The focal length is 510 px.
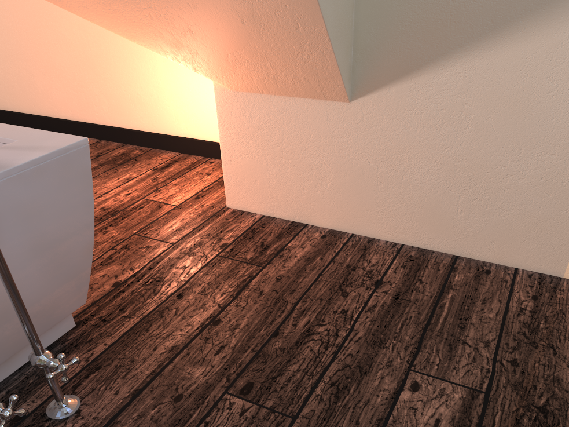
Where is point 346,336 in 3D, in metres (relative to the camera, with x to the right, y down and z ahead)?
(0.19, 0.38, 1.58)

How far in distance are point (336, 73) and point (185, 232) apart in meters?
0.93

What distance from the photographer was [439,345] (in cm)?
154

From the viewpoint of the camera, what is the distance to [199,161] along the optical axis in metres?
2.94

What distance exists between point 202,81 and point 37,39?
1.21 metres

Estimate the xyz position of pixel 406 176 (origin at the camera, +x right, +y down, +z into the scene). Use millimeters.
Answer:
(451, -137, 1909)

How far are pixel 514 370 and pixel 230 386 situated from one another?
0.81 meters

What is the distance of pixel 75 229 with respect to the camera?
53.6 inches

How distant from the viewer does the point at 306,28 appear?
1593 millimetres

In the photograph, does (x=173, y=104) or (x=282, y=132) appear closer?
(x=282, y=132)

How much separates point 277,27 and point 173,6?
1.21ft

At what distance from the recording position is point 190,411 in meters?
1.35

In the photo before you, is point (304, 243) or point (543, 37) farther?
point (304, 243)

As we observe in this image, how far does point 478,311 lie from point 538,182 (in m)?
0.47

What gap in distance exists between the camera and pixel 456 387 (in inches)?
54.9

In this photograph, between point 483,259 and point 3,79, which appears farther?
point 3,79

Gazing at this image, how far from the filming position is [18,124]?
3650 mm

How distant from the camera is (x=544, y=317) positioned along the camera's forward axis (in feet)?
5.37

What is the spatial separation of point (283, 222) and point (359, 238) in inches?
13.6

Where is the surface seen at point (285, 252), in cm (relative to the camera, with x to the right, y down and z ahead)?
(0, 15, 203)

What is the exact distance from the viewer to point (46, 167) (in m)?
1.18

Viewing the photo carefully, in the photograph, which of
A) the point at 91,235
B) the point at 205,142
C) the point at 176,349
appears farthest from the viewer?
the point at 205,142

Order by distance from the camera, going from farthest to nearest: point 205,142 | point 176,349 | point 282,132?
point 205,142
point 282,132
point 176,349
